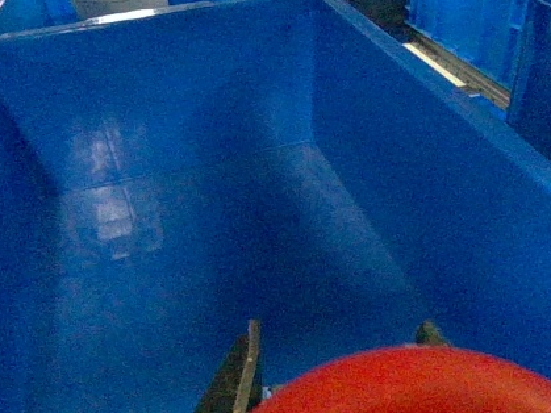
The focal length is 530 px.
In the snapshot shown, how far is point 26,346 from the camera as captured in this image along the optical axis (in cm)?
40.2

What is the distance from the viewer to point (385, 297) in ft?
1.404

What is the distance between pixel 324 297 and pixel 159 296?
0.139 meters

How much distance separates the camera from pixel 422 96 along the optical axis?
35.9 centimetres

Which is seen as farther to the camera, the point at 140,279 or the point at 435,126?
the point at 140,279

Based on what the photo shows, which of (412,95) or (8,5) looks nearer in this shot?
(412,95)

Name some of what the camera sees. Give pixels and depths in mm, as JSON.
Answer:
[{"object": "large deep blue bin", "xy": [95, 121], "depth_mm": 541}]

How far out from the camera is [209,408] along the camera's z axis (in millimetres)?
76

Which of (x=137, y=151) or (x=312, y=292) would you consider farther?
(x=137, y=151)

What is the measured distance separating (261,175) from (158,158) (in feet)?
0.372

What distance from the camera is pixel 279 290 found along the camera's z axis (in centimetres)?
44.5

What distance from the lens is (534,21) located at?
54.8cm

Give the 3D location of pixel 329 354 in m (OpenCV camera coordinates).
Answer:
(0.040, 0.111, 0.389)

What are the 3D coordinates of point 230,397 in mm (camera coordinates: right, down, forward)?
(-7, 28, 77)

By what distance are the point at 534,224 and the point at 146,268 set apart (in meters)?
0.327

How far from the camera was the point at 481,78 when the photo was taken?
31.07 inches

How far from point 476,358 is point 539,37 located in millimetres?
565

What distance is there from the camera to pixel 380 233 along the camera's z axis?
47.6 cm
